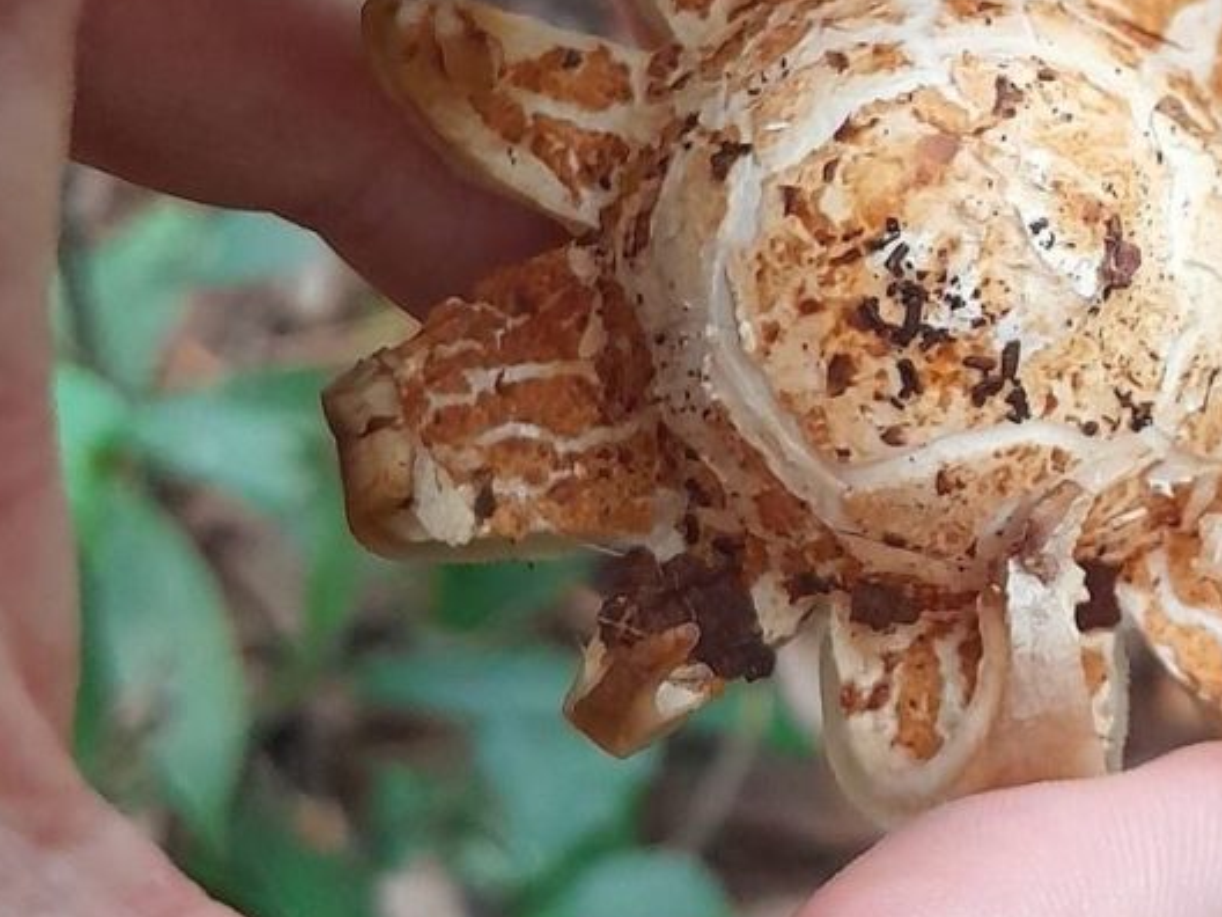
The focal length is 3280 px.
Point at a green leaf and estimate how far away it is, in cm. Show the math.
Position in the image: (165, 656)
Opposite edges: (116, 485), (216, 841)
Size in pixels = √((216 − 116)² + (841 − 485)²) = 370 px
Physical size ≈ 4.9 cm
Depth = focal length × physical size ÷ size in pixels = 3280 × 4.9 ÷ 370 = 43.4 cm
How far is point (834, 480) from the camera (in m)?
0.404
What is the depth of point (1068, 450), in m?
0.403
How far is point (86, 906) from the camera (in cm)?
32.5
